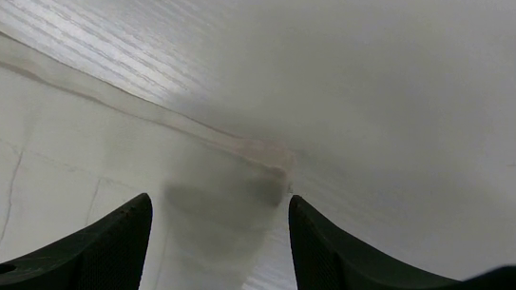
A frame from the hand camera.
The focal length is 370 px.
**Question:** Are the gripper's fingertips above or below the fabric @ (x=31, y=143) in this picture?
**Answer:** below

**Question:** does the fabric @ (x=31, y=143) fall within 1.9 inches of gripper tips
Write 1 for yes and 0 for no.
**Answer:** 0

